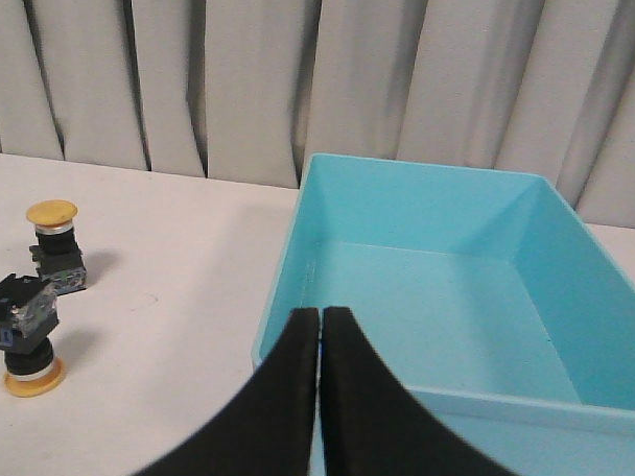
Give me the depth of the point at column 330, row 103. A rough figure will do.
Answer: Approximately 61 cm.
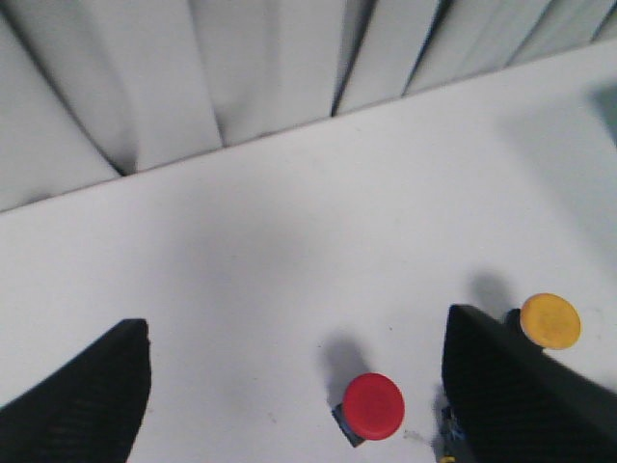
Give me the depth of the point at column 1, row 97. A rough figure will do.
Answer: Approximately 31 cm.
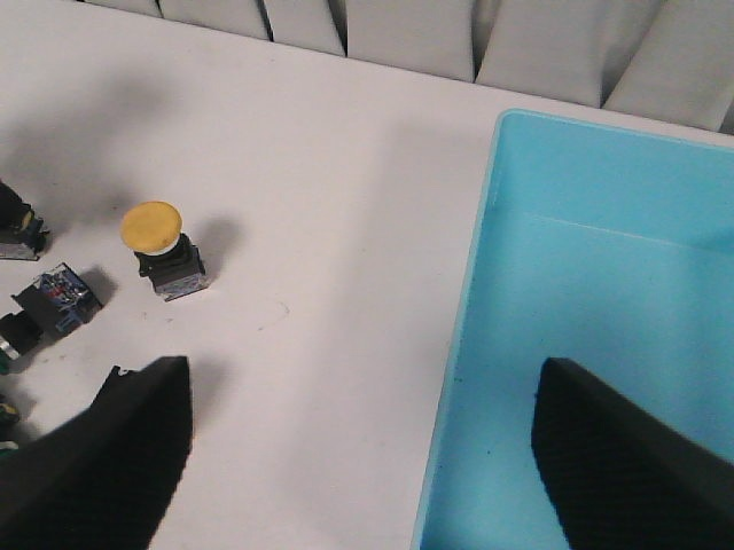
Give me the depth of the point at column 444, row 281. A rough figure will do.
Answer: Approximately 44 cm.
